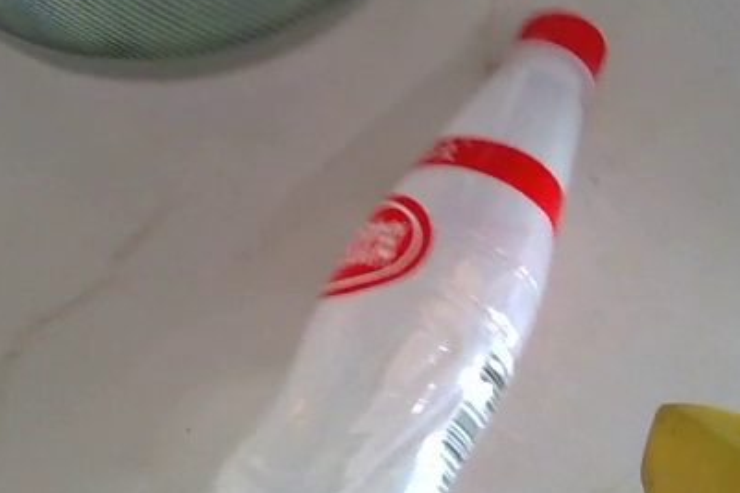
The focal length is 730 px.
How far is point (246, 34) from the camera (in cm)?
24.6
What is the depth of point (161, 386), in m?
0.224
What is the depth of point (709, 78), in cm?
25.3
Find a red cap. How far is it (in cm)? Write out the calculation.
Pixel: (565, 39)
Endpoints: (534, 19), (603, 57)
Span in the image = √((603 − 534)² + (57 − 19)²) = 79 px
Actual span ≈ 2.5 cm
Depth = focal length × actual span ÷ span in the image = 730 × 2.5 ÷ 79 = 23.1 cm
